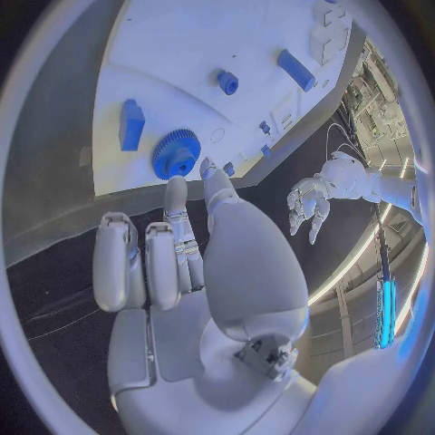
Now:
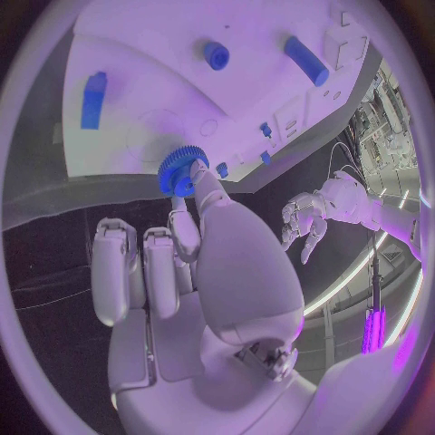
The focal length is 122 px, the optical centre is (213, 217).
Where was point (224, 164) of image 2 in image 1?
[230, 164]
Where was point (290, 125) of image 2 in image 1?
[285, 119]
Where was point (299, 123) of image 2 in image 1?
[293, 115]
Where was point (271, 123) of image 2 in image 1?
[269, 121]
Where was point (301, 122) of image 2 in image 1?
[295, 114]
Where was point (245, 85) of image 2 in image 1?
[247, 97]
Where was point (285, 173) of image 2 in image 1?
[285, 161]
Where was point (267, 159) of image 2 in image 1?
[267, 152]
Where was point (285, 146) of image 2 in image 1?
[283, 137]
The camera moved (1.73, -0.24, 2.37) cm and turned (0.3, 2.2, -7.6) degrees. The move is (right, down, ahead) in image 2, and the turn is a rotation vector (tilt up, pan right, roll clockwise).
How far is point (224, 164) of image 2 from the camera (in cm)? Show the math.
In image 1: (230, 164)
Lens distortion: too large to triangulate
Depth by eye: about 22.2 cm
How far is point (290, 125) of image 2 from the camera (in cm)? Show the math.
In image 1: (285, 119)
Lens distortion: too large to triangulate
Depth by eye: about 17.6 cm
